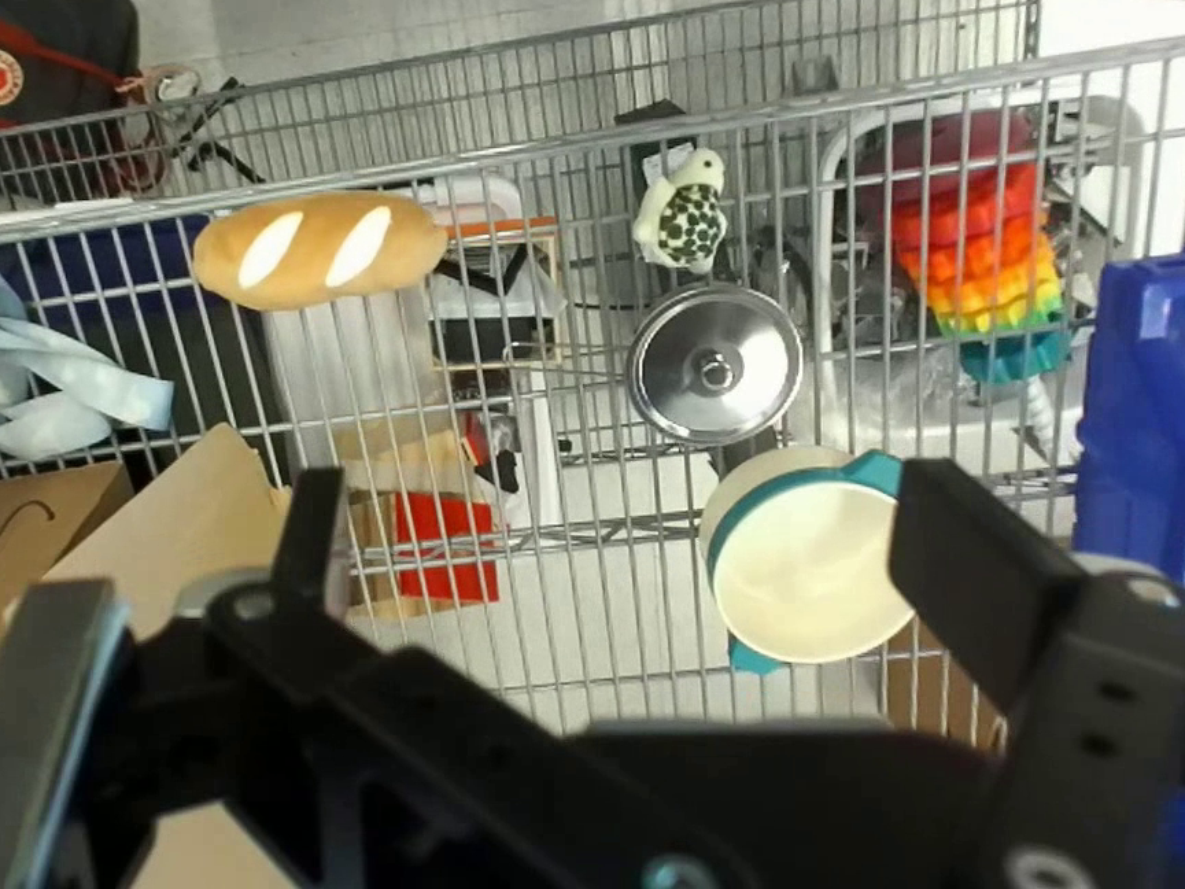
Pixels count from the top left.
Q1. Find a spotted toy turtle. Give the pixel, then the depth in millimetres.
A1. (680, 213), 553 mm

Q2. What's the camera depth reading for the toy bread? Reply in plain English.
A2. The toy bread sits about 543 mm away.

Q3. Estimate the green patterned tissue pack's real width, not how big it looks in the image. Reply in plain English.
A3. I can't find the green patterned tissue pack in this picture.

